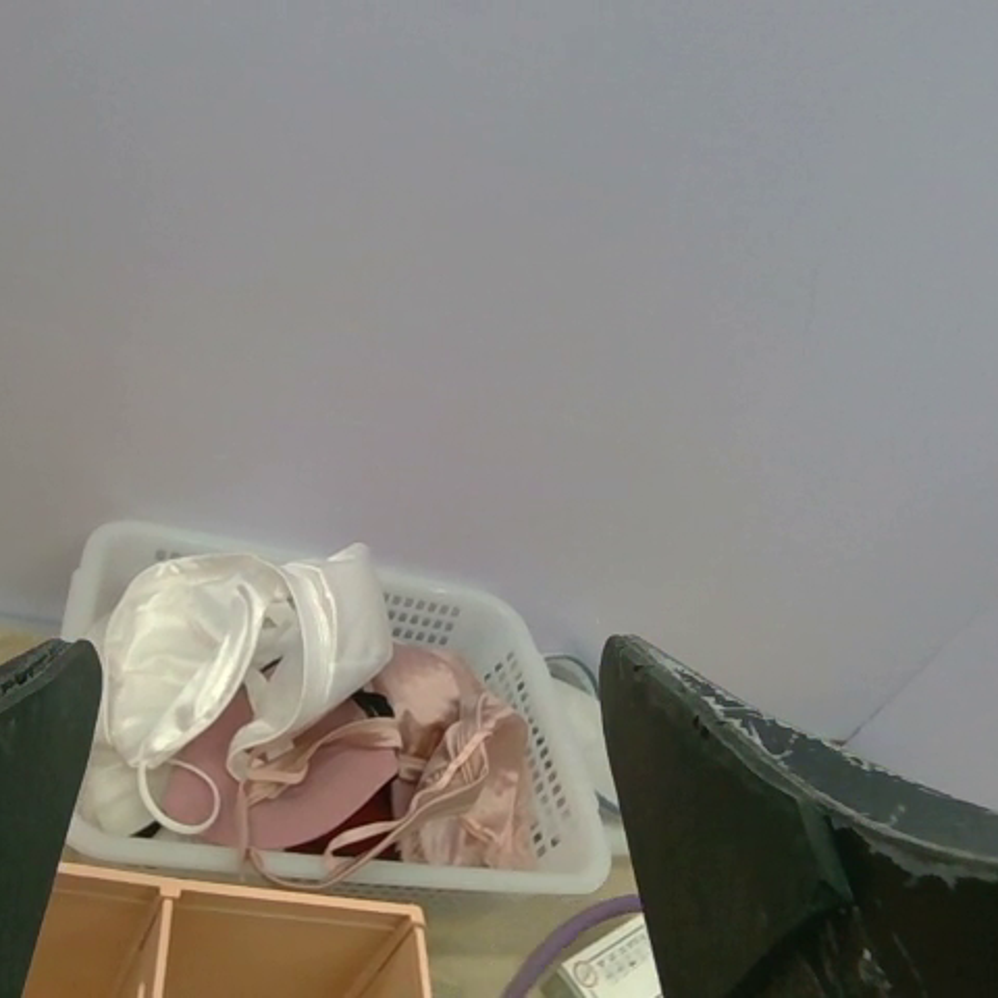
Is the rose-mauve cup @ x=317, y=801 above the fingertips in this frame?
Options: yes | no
no
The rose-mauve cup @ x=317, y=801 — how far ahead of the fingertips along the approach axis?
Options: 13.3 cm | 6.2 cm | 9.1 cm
13.3 cm
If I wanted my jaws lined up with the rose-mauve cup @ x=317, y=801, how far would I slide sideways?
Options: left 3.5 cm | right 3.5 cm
left 3.5 cm
